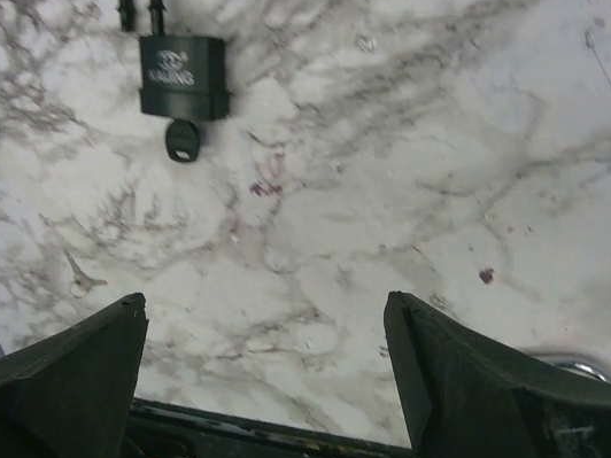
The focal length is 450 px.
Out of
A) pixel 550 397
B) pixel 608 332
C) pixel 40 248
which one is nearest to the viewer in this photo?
pixel 550 397

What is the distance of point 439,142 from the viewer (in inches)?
9.41

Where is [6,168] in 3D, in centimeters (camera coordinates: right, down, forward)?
(-29.7, -6.1, 43.3)

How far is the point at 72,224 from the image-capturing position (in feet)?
1.36

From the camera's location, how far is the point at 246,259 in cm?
33.1

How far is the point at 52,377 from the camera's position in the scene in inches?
3.41

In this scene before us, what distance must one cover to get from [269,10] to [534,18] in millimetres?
134

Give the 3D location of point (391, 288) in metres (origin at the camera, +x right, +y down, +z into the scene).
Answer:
(0.053, 0.038, 0.284)

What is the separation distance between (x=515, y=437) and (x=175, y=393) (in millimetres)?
430

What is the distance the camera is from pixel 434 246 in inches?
10.28

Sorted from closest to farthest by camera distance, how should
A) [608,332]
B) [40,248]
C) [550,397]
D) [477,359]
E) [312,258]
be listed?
[550,397], [477,359], [608,332], [312,258], [40,248]

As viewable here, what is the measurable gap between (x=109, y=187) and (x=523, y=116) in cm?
30.8

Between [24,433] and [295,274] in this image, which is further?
[295,274]

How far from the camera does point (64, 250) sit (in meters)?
0.44

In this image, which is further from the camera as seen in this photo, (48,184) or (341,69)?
(48,184)

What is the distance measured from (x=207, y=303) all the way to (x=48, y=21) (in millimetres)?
248

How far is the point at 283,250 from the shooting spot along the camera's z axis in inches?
12.31

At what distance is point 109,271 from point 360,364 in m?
0.25

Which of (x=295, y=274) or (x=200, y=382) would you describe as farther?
(x=200, y=382)

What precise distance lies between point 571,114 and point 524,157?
0.088 ft

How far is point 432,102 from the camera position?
0.23m

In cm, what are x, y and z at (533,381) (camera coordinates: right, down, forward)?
(3.8, 2.6, 7.6)

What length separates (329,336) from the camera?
1.059 feet
